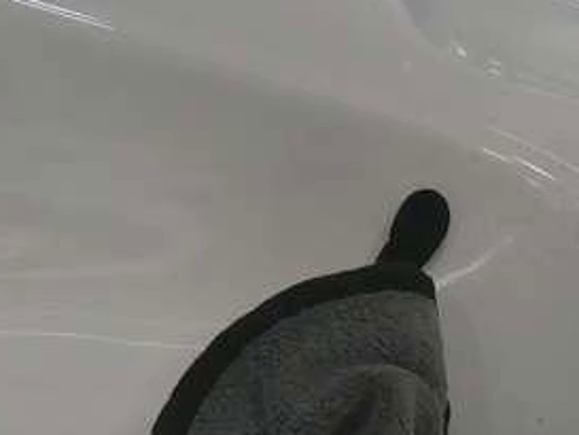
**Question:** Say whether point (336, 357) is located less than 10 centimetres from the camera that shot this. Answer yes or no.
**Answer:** no

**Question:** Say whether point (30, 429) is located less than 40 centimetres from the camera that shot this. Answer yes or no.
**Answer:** yes

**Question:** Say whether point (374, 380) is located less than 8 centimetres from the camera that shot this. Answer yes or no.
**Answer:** no

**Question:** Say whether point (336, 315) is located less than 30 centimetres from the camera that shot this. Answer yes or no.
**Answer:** yes

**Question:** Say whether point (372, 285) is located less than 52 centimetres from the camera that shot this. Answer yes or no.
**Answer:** yes

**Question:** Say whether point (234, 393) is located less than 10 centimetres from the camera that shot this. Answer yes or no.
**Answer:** no

